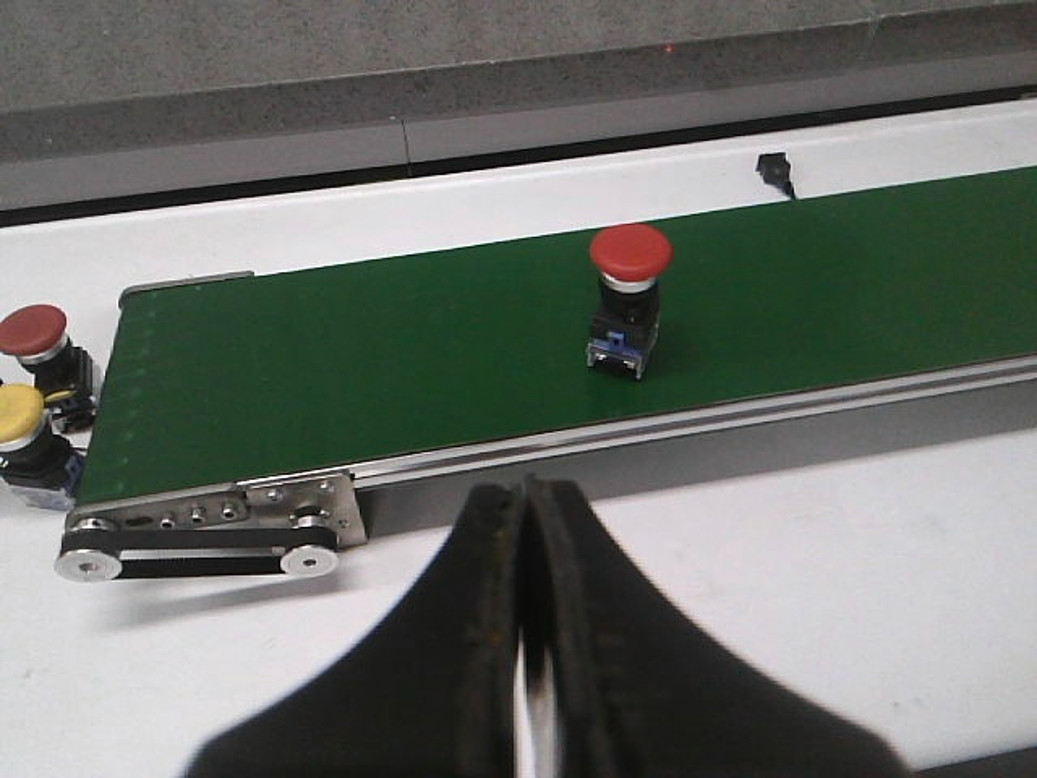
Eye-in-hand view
**Question:** If someone who confuses left with right were asked to point at the object on the right here, which would they point at, the yellow button at (20, 401) or the red button at (632, 252)?
**Answer:** the yellow button

**Question:** After rotating the image a quarter turn to the right, would the red button at (632, 252) sit below or above the yellow button at (20, 401)?
**Answer:** below

